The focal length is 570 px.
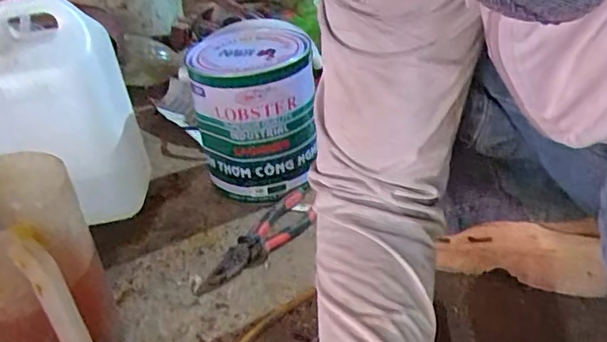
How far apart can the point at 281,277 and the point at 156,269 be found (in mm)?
155

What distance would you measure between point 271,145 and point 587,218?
14.45 inches

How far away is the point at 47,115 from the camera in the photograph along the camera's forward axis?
64.1 centimetres

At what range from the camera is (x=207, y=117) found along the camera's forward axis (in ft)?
2.346

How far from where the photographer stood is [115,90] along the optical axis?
0.713 m

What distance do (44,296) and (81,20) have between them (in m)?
0.355

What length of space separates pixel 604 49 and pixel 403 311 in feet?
0.582

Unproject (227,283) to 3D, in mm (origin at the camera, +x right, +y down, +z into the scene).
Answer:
(-86, 127, 651)

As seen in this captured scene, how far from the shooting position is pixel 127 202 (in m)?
0.716

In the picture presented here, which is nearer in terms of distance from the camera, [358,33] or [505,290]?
[358,33]

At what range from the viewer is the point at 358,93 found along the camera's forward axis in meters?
0.335

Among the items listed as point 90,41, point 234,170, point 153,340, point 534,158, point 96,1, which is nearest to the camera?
point 534,158

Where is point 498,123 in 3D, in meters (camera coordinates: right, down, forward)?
(0.147, -0.036, 0.435)

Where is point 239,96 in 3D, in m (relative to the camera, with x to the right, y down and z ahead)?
(-0.076, -0.088, 0.681)

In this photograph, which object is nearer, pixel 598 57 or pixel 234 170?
pixel 598 57

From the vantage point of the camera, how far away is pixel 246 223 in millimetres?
724

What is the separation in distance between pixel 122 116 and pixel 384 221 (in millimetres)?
468

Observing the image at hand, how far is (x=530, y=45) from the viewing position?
24.2 cm

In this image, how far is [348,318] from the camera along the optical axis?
0.329 m

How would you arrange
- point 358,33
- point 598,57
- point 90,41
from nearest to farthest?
point 598,57 → point 358,33 → point 90,41

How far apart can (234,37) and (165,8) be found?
0.503 meters

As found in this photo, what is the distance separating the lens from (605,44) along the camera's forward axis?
222 millimetres

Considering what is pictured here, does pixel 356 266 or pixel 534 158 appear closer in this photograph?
pixel 356 266
